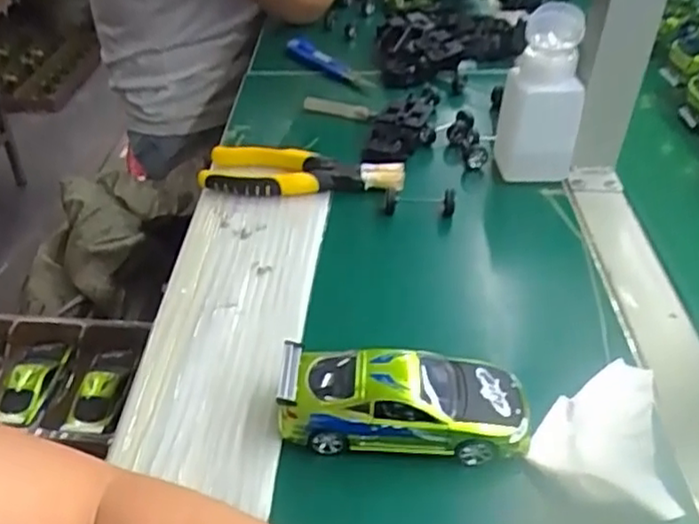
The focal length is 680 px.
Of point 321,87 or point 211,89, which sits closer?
point 321,87

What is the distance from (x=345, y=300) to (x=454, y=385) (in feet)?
0.787

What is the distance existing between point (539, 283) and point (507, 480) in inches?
10.04

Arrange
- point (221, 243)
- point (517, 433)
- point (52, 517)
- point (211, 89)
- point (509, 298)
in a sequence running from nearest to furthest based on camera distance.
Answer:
point (52, 517)
point (517, 433)
point (221, 243)
point (509, 298)
point (211, 89)

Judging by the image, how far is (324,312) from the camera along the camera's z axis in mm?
608

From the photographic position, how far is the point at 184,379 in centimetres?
41.1

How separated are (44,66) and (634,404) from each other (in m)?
2.711

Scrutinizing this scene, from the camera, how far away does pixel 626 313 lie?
0.465 metres

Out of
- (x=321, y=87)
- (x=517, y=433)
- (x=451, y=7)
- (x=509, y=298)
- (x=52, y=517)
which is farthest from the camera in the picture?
(x=451, y=7)

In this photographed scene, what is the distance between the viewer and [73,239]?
0.841m

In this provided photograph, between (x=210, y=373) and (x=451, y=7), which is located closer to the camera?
(x=210, y=373)

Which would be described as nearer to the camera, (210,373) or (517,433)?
(517,433)

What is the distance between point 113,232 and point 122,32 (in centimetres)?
37.2

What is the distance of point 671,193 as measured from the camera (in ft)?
2.210

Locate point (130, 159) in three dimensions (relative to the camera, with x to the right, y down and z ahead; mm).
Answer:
(-379, -178, 1157)

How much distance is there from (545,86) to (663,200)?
208 mm

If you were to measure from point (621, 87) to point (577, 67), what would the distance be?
0.037 metres

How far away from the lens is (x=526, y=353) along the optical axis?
0.631 meters

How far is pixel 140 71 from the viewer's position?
1041 mm

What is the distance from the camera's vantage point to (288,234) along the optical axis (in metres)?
0.510

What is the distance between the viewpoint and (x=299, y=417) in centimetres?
35.2

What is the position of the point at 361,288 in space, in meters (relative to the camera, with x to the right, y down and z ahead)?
(0.010, 0.023, 0.601)

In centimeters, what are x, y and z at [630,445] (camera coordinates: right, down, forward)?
(14.4, 9.5, 36.5)
